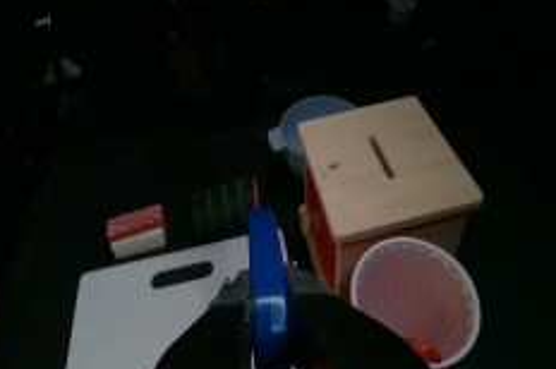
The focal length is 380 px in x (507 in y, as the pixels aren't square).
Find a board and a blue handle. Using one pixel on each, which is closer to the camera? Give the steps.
Board: pixel (116, 367), depth ≈ 42.3 cm
Blue handle: pixel (262, 298), depth ≈ 11.9 cm
Depths: 11.9 < 42.3
Answer: blue handle
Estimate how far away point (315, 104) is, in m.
0.580
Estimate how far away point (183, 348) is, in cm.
8.9
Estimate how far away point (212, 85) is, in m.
0.637
